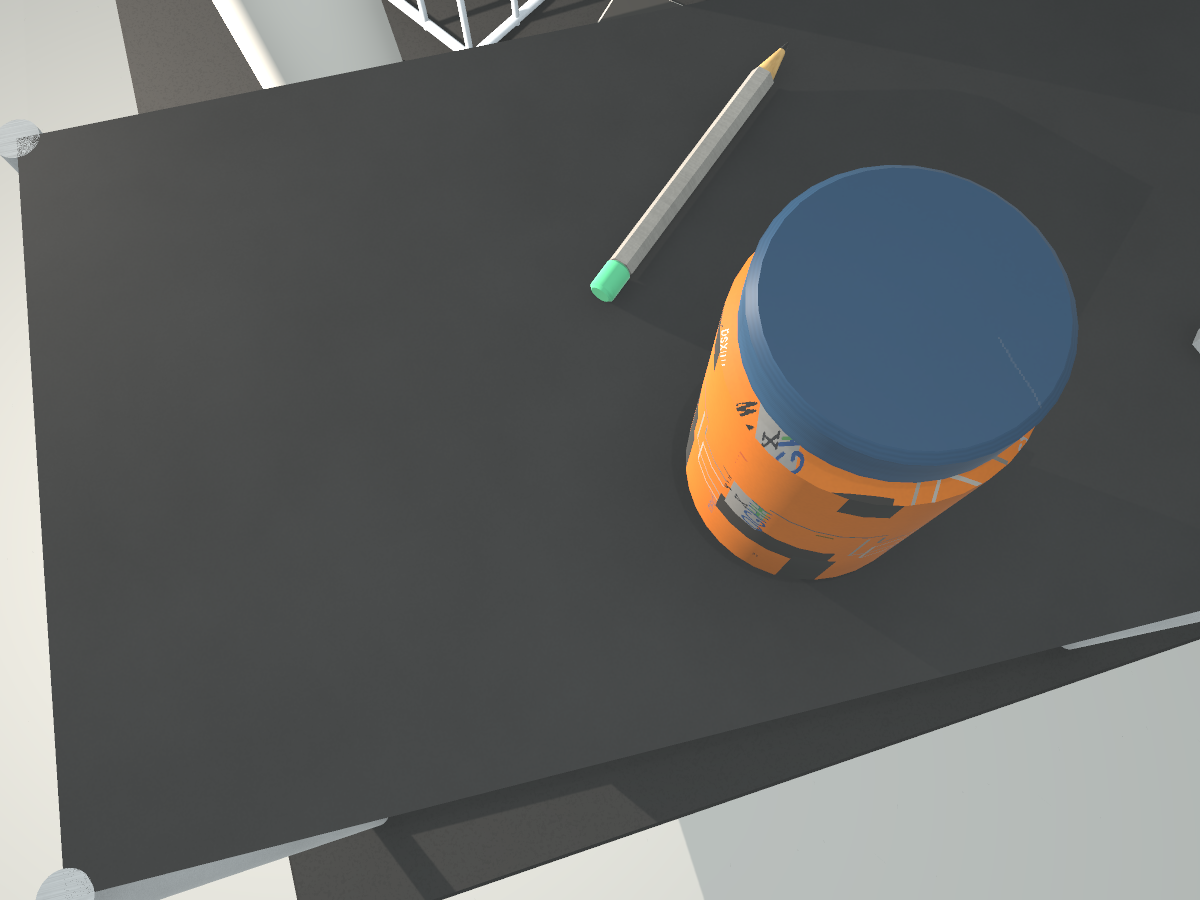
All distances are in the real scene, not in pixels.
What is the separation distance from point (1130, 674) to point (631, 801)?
964 mm

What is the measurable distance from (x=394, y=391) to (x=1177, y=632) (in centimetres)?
55.4

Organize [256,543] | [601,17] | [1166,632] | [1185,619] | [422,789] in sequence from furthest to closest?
[601,17], [1166,632], [1185,619], [256,543], [422,789]

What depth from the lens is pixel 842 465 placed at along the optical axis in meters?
0.174

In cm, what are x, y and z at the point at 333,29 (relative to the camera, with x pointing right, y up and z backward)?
(-11.6, 18.2, -41.0)

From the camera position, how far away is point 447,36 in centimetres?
73.5

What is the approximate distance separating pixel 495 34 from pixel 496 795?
1.828 feet

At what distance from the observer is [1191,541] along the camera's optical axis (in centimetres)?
26.8

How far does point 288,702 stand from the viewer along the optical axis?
0.255 m

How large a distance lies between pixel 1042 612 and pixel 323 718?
0.653ft

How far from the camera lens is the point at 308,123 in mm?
311

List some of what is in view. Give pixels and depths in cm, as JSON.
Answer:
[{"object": "pencil", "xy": [685, 179], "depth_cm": 29.5}]

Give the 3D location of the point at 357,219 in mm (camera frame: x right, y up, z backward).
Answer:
(-77, 73, -300)

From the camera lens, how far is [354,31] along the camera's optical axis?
42.0 centimetres

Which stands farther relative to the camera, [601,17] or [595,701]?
[601,17]

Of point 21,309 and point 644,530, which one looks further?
point 21,309

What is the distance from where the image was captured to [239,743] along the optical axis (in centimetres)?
25.2

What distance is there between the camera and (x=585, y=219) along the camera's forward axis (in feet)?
0.984
